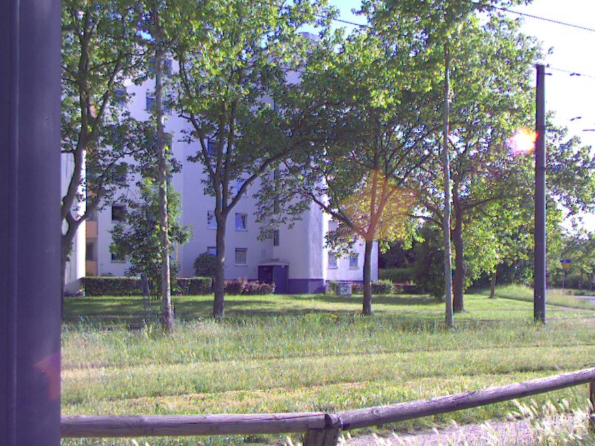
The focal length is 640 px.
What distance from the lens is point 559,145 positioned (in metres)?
31.9

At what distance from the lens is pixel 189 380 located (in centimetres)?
814

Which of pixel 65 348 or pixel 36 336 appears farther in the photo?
pixel 36 336

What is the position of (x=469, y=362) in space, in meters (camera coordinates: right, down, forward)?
(2.78, 2.20, 10.45)

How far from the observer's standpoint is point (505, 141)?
27.6 metres

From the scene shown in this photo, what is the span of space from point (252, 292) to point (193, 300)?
288 inches

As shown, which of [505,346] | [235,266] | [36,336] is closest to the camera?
[505,346]

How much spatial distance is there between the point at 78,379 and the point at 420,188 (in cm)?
3305

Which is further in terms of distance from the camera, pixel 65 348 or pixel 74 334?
pixel 74 334

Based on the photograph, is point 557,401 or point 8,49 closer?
point 8,49

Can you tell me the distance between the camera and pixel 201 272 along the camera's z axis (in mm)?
44517

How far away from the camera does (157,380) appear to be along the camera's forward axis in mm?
7991

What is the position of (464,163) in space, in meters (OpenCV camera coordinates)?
(8.65, -2.87, 34.39)

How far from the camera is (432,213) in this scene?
1602 inches

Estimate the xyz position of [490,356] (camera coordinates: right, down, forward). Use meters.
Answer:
(3.24, 2.19, 10.92)

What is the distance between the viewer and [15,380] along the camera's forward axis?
7492mm

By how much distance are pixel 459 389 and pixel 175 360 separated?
15.6ft

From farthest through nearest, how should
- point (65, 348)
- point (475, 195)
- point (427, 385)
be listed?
point (475, 195)
point (65, 348)
point (427, 385)

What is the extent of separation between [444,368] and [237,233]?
43.4 m

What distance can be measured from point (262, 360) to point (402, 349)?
11.6 feet

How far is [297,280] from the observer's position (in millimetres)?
51544

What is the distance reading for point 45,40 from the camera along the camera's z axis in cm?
198

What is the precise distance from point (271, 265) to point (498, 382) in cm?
4463
